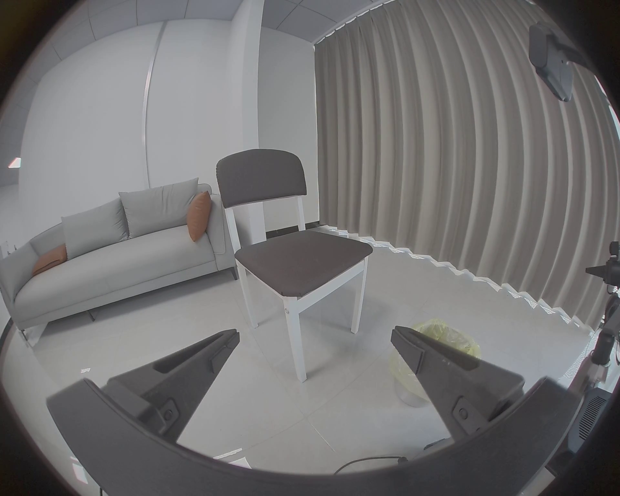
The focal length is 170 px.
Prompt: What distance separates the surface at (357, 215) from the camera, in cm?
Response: 197.4 centimetres

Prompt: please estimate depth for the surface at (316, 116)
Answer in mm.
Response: 1962 millimetres

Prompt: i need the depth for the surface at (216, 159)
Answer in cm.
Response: 132.2 centimetres

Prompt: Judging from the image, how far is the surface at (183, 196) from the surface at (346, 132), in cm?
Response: 188.8 centimetres

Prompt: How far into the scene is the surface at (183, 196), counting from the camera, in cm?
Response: 117.9 centimetres

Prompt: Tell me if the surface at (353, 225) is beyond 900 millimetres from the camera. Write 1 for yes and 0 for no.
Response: 1

